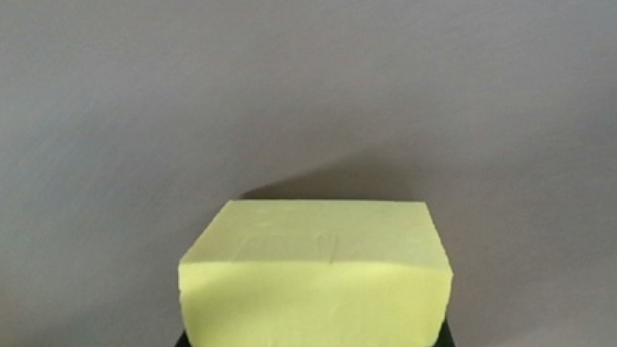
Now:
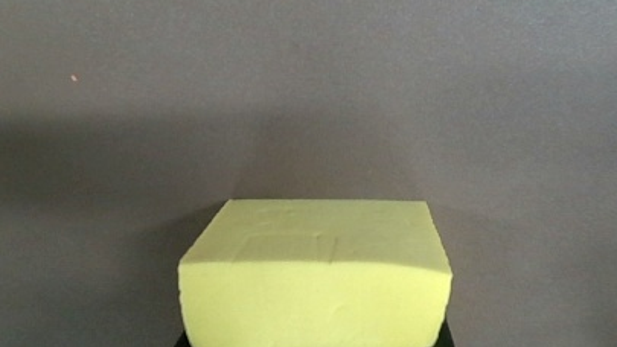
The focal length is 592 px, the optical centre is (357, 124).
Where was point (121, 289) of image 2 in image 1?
out of view
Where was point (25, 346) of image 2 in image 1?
out of view
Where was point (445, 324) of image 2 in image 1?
on the gripper
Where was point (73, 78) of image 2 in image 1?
out of view
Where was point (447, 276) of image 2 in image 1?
moved
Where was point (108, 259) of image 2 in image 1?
out of view
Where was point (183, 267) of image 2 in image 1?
moved
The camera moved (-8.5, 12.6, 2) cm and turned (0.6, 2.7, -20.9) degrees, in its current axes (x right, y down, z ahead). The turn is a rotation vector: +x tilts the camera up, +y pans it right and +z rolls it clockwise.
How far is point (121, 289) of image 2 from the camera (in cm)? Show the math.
In image 1: out of view, so can't triangulate
Depth by eye ~ 19.2 cm
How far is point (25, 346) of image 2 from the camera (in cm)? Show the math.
In image 1: out of view, so can't triangulate
Depth by eye ~ 19.5 cm
